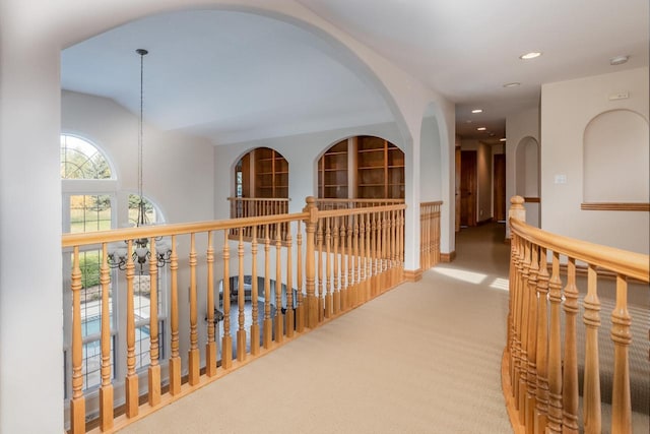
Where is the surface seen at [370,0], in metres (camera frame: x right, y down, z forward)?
(0.31, -1.47, 2.52)

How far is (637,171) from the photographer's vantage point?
4.04 meters

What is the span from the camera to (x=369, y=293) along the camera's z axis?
11.6ft

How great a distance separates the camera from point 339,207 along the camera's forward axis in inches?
278

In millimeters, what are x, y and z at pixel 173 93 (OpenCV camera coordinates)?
(-2402, -1960, 5859)

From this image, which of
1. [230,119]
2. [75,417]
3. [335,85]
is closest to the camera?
[75,417]

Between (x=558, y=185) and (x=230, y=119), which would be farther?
(x=230, y=119)

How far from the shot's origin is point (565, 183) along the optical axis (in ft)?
14.8

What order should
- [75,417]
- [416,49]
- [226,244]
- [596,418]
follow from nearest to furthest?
[596,418] → [75,417] → [226,244] → [416,49]

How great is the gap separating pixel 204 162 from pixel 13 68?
7.78 m

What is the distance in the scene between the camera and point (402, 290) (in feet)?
12.7

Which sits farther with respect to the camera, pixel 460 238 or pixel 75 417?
pixel 460 238

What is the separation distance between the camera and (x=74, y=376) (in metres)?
1.54

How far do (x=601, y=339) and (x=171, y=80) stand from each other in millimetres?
5632

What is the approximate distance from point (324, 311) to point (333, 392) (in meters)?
1.07

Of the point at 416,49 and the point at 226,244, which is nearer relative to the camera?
the point at 226,244

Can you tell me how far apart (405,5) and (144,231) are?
225 centimetres

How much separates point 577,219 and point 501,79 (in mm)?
1902

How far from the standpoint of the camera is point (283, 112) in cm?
656

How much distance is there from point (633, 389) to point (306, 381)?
1704 millimetres

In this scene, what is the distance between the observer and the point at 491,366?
2.19 meters

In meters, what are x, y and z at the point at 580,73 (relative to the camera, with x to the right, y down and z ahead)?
(2.82, -1.58, 4.09)

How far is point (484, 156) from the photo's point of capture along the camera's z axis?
10188 millimetres
